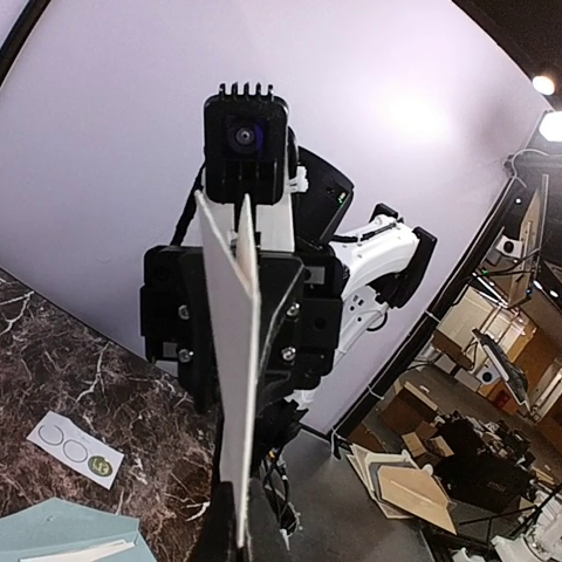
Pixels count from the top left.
Q: How much left-right adjustment before the fingers are lined up with the small yellow-green round sticker?
A: It comes to 6.3 inches left.
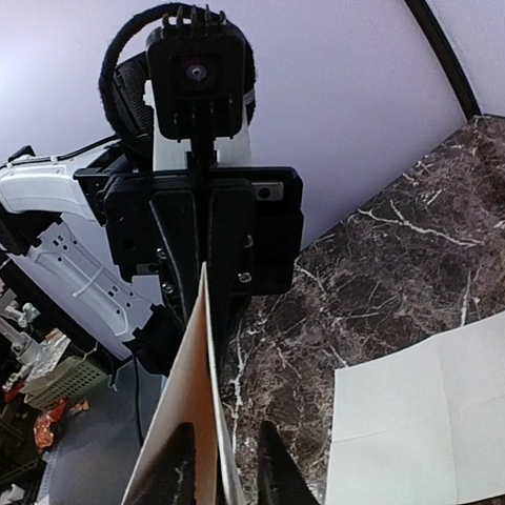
Q: How much left-right adjustment before the fingers are lined up with the sheet located at (458, 418)?
A: It comes to 8.5 inches right.
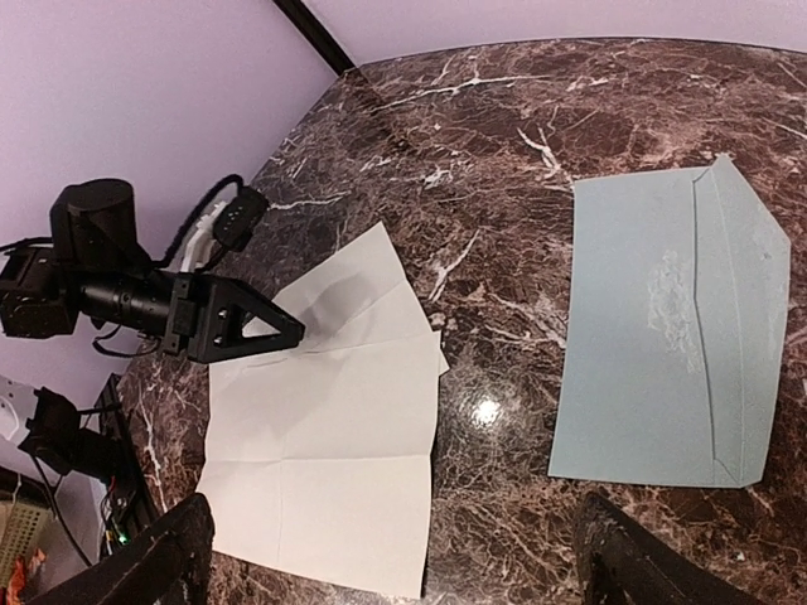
Q: How much left-right adjustment before the fingers are lined up with the envelope located at (682, 259)?
A: It comes to 7.2 inches right.
